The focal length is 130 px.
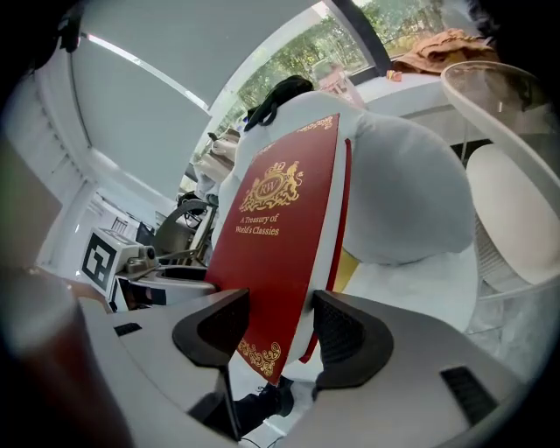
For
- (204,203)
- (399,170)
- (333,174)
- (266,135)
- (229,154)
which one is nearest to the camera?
(333,174)

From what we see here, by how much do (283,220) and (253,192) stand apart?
5.8 centimetres

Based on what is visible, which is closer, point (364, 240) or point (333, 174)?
point (333, 174)

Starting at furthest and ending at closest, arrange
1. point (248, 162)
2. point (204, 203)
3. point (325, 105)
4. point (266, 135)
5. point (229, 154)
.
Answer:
point (204, 203), point (229, 154), point (248, 162), point (266, 135), point (325, 105)

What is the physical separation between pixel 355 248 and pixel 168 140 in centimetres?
120.8

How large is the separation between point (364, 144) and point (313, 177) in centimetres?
15.3

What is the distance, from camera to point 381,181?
179 mm

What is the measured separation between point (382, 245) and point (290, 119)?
0.332m

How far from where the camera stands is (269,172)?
14.3 centimetres

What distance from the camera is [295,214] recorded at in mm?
106

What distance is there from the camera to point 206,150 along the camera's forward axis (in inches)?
23.67

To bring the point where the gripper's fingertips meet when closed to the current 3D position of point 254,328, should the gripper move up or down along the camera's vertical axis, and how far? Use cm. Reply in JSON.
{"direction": "down", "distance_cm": 3.2}

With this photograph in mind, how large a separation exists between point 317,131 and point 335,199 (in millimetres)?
88

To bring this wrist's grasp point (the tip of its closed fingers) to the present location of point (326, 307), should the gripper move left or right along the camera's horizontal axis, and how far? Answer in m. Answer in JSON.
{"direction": "right", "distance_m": 0.034}

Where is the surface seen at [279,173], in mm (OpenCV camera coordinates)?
(-1, -53, 133)

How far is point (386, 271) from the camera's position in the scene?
0.823 ft

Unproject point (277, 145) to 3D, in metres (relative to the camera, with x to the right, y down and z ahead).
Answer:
(-0.004, -0.103, 0.158)

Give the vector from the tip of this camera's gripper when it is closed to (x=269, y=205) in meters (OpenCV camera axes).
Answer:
(-0.003, -0.071, 0.018)

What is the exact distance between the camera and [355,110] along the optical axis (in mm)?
173

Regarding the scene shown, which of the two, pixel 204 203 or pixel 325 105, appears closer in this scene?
pixel 325 105

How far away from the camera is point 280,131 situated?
27.1 cm

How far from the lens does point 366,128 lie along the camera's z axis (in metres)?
0.168

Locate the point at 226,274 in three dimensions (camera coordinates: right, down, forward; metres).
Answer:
(-0.057, 0.052, 0.127)

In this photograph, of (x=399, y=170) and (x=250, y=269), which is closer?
(x=250, y=269)

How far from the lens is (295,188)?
0.377 ft

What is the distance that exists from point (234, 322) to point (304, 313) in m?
0.045

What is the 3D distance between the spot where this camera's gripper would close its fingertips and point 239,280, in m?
0.033
